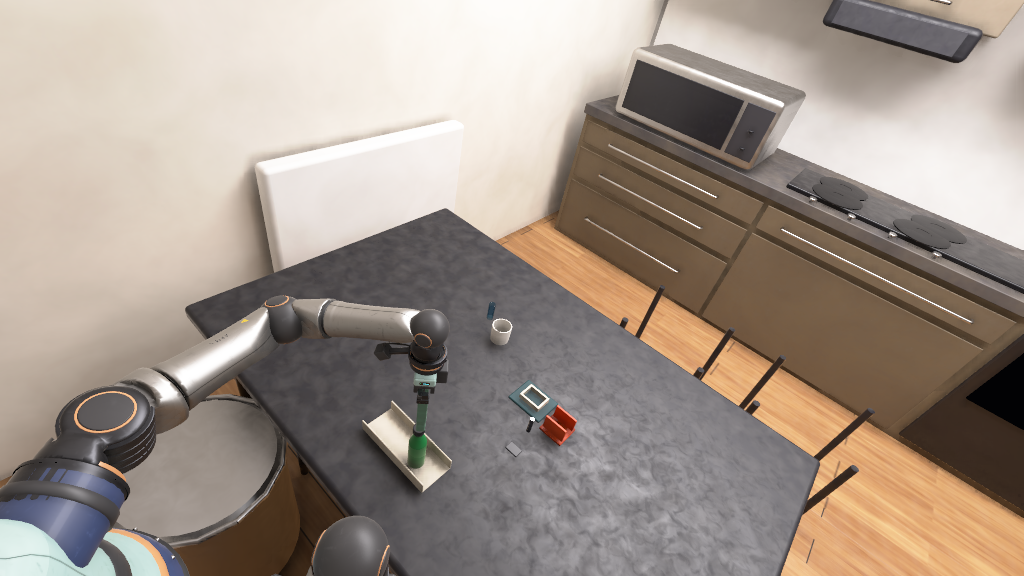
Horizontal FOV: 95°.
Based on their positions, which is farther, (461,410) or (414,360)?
(461,410)

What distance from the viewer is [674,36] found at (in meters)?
3.17

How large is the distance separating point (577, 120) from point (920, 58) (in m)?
1.83

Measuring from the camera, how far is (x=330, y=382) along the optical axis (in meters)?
1.22

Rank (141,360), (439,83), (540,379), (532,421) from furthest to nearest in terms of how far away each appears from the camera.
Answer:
1. (439,83)
2. (141,360)
3. (540,379)
4. (532,421)

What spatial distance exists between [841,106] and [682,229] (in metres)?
1.16

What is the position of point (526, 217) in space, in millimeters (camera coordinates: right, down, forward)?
(103, -501, 3341)

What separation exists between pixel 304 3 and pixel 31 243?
1049 mm

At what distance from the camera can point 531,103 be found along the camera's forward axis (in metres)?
2.67

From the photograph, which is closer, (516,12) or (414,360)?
(414,360)

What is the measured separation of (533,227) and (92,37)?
2545 mm

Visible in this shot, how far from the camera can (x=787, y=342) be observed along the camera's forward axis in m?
2.63

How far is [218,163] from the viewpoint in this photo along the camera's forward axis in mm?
1564

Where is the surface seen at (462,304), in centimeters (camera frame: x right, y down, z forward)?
(-16.1, 5.4, 153.4)

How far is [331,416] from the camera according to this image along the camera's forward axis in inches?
45.20

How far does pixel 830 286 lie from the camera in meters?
2.37

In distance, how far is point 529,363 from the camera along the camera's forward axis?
1.39 meters

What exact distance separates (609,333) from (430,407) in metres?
0.65

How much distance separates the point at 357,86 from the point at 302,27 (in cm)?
29.0

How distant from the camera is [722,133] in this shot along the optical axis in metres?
2.42

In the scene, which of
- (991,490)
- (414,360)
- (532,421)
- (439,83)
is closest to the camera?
(414,360)

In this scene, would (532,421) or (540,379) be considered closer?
(532,421)

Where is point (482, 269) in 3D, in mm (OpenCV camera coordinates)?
(-106, -67, 1691)
